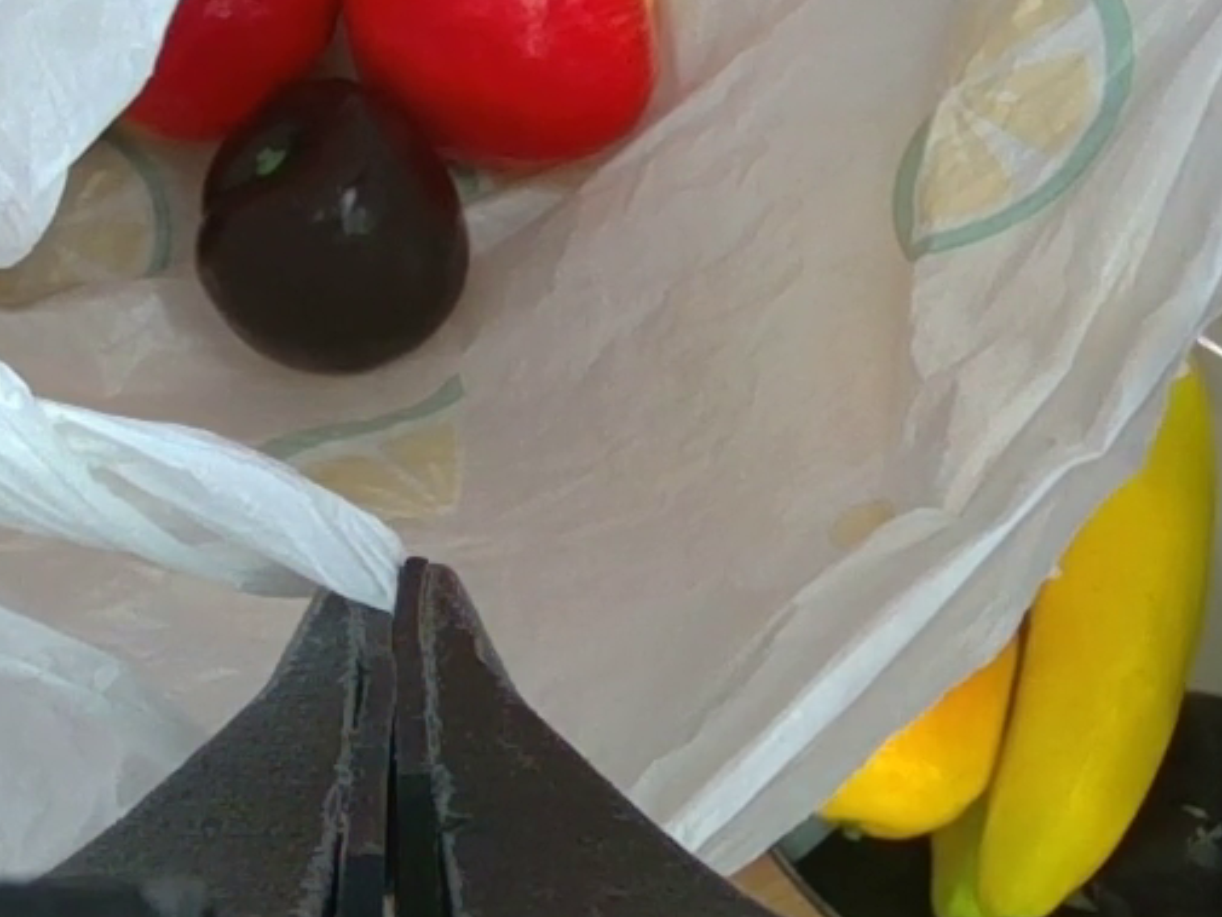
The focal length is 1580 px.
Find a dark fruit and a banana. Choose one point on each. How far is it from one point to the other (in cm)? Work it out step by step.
Dark fruit: at (335, 231), depth ≈ 34.3 cm
Banana: at (1022, 848), depth ≈ 31.2 cm
Gap across the image ≈ 18.7 cm
Depth gap = 34.3 - 31.2 = 3.1 cm
Distance = sqrt(gap across the image^2 + depth gap^2) = sqrt(18.7^2 + 3.1^2) = 19.0 cm
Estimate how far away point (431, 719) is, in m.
0.105
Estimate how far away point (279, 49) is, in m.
0.363
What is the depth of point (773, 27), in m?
0.347
